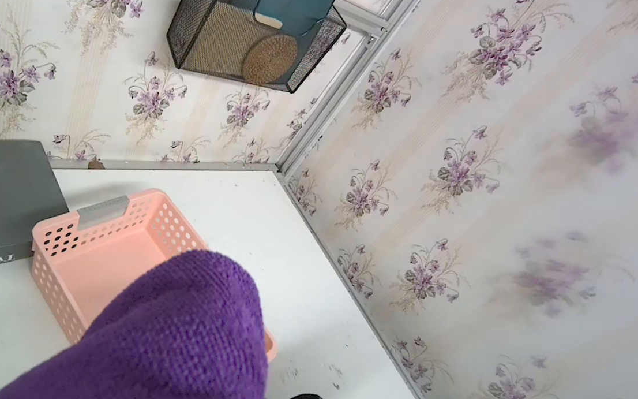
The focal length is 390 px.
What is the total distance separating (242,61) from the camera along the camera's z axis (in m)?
0.606

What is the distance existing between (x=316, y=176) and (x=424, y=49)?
1.194ft

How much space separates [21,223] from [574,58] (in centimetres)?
87.4

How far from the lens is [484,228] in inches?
31.91

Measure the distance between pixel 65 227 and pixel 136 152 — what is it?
0.296 metres

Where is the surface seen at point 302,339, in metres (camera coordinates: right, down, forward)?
(-0.036, 0.231, 0.693)

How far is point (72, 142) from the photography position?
60.7cm

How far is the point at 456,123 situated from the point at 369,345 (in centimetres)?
44.0

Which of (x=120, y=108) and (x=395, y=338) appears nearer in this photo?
(x=120, y=108)

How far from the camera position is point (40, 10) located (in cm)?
44.7

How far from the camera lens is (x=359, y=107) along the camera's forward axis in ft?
3.115

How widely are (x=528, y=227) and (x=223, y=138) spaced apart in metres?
0.608

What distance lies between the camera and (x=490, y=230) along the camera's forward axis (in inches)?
31.66

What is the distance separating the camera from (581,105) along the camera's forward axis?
72.3cm

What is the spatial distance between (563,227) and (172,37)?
27.37 inches

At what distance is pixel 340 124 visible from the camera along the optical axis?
0.982m

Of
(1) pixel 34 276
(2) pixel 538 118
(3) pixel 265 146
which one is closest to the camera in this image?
(1) pixel 34 276

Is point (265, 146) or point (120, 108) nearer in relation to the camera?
point (120, 108)

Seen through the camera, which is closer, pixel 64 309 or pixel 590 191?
pixel 64 309

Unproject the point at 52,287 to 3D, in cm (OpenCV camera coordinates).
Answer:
(-32.3, 10.1, 41.5)

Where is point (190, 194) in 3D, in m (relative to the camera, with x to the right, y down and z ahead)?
(-0.261, -0.009, 0.744)

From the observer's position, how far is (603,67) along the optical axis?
706 millimetres

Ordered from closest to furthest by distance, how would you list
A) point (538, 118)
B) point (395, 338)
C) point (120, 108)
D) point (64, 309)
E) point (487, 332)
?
point (64, 309) → point (120, 108) → point (538, 118) → point (487, 332) → point (395, 338)
